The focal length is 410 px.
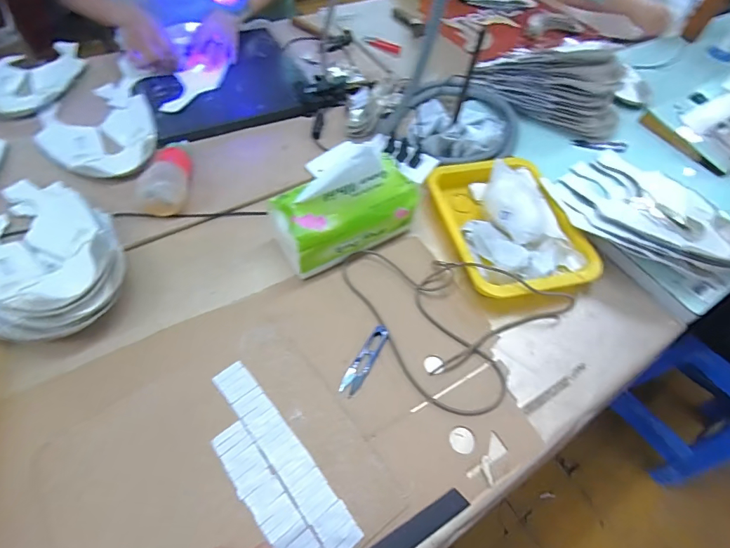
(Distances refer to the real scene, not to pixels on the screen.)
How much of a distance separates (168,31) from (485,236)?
0.749m

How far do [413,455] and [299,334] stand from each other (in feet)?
0.658

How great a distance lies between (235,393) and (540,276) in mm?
430

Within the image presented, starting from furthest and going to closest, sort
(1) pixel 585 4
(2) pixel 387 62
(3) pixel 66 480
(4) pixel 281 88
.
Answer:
(1) pixel 585 4, (2) pixel 387 62, (4) pixel 281 88, (3) pixel 66 480

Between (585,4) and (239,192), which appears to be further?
(585,4)

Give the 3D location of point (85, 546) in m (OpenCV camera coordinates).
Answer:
(-0.268, 0.261, 0.391)

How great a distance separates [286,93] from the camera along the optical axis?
30.93 inches

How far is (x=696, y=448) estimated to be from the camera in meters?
1.021

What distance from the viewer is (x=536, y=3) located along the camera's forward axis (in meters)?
1.123

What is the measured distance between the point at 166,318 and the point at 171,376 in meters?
0.085

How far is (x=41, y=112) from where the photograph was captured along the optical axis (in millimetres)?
721

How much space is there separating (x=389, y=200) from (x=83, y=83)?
655 millimetres

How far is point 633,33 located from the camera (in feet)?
3.464

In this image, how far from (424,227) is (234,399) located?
38.7 centimetres

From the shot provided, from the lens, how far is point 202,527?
15.85 inches

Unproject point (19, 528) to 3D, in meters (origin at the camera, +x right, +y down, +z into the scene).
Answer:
(-0.335, 0.247, 0.396)

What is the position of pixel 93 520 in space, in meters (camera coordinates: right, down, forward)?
(-0.267, 0.243, 0.402)

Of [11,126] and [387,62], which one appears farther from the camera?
[387,62]

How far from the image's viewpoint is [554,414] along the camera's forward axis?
0.501m

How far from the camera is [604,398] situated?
51.9 cm

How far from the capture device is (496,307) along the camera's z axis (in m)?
0.576

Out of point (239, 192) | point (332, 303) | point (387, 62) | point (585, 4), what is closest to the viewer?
point (332, 303)

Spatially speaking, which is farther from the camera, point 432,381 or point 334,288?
point 334,288
